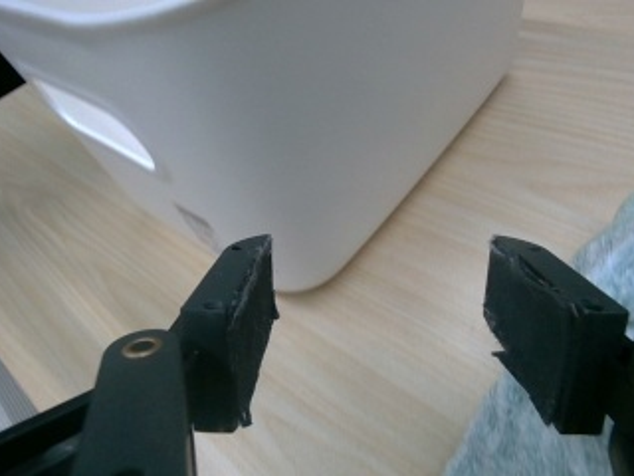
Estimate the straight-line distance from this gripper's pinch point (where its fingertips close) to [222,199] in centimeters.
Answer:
8.0

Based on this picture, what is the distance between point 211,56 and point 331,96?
5.1 centimetres

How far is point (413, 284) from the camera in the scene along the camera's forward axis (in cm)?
21.2

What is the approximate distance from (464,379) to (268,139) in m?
0.126

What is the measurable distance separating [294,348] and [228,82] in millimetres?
125

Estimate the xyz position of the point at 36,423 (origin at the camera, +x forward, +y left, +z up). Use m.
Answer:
(0.065, 0.041, -0.027)

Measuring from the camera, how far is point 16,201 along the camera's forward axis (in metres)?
0.332

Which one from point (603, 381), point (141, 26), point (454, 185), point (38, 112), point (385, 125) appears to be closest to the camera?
point (603, 381)

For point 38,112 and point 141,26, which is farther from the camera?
point 38,112

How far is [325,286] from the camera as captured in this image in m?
0.224

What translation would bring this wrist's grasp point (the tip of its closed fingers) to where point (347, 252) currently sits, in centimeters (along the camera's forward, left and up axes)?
(10.4, 0.0, -0.1)

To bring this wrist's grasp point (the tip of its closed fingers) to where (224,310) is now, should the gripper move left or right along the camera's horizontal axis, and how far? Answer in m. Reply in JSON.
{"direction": "left", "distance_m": 0.030}

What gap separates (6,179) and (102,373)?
36.7 cm

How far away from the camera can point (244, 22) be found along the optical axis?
4.78 inches

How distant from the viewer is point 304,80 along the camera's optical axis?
14.6 centimetres

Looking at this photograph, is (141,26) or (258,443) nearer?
(141,26)

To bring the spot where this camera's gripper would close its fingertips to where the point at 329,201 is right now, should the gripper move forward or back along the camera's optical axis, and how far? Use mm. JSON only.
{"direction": "forward", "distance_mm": 75}

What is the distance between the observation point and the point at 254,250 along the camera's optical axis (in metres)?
0.095

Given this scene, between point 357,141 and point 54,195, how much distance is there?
255mm

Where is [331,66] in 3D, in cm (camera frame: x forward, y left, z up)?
(15.3, -0.5, 6.1)

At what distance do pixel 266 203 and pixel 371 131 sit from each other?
0.189ft

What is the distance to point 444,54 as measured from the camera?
21.2 cm

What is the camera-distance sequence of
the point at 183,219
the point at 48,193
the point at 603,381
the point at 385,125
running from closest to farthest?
1. the point at 603,381
2. the point at 385,125
3. the point at 183,219
4. the point at 48,193

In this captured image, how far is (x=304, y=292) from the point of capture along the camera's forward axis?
224 millimetres

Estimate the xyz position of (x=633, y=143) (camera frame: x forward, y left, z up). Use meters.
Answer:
(0.234, -0.181, 0.054)

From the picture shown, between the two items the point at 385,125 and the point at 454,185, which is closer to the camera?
the point at 385,125

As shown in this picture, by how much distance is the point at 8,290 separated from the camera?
274 mm
